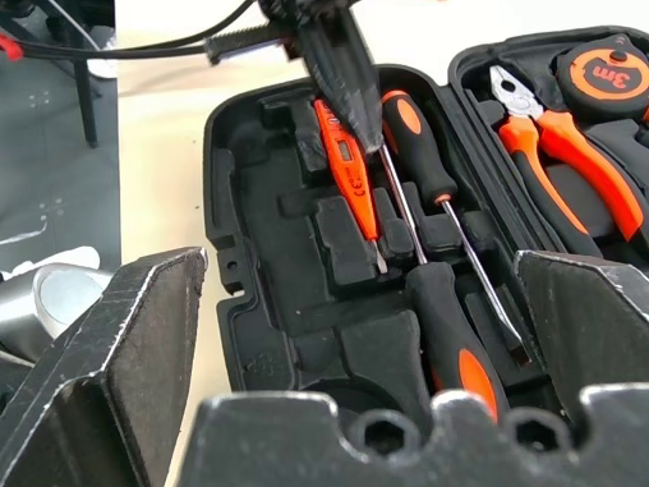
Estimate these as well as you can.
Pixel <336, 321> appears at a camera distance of 24 cm.
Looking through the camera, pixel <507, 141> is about 28 cm away.
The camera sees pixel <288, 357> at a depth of 22 cm.
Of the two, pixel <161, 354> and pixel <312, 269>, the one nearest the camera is pixel <161, 354>.
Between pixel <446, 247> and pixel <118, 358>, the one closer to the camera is pixel <118, 358>.
